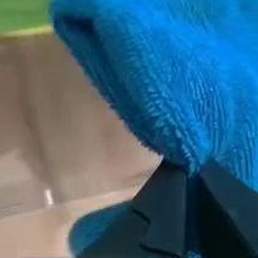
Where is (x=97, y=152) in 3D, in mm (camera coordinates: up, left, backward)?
(-14, 19, -249)

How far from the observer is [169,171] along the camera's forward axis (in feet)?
0.306

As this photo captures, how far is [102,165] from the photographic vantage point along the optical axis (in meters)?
0.251

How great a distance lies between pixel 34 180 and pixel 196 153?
15.7 cm

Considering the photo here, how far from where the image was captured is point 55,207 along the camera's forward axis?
244 mm

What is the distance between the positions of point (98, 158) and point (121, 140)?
0.061 feet

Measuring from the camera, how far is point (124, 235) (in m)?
0.065

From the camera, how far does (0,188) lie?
0.760ft

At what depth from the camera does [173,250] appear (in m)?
0.061

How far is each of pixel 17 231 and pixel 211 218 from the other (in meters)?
0.177

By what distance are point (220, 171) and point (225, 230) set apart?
0.066 ft

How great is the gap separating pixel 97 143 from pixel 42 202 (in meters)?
0.047

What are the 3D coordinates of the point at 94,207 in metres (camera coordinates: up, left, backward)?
(-0.048, 0.021, -0.253)

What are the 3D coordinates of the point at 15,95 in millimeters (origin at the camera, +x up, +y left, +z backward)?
(19, 63, -228)

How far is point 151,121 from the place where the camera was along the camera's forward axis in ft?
0.332

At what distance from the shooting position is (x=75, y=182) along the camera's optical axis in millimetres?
247

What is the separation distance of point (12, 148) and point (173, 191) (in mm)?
166

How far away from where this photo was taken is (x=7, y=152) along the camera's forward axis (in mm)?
230
